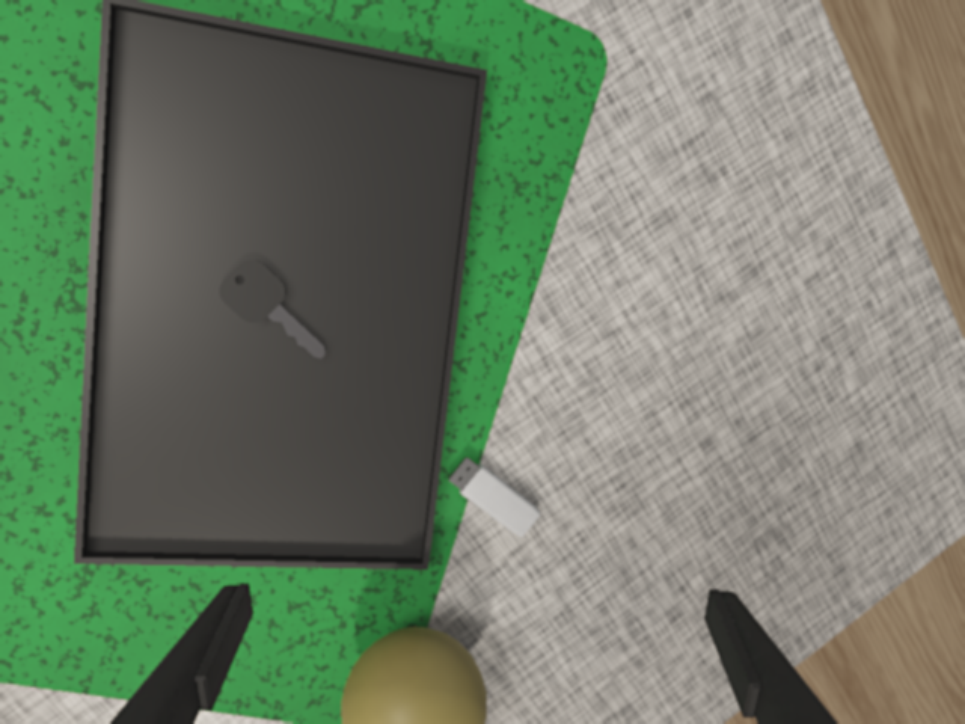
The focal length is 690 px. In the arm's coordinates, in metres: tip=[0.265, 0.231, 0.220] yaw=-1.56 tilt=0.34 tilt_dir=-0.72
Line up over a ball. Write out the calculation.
Ball: pixel (415, 682)
Where the gripper would land: (378, 382)
Offset right in the image: about 0.011 m
Offset up in the image: about -0.120 m
Image right, in the arm's axes = (cos(yaw), sin(yaw)) = (cos(-1.56), sin(-1.56)) = (0.011, -1.000)
Image up, in the arm's axes = (-sin(yaw), cos(yaw)) = (1.000, 0.011)
Move = offset right * image right + offset up * image up = 0.011 * (0.011, -1.000) + (-0.120) * (1.000, 0.011) = (-0.120, -0.012) m
Goal = tip + move = (0.265, 0.231) + (-0.120, -0.012) = (0.145, 0.219) m
Distance to move = sqrt((-0.120)^2 + (-0.012)^2) = 0.121 m
Lined up before moving (within 0.02 m)? 0.121 >= 0.02, so no
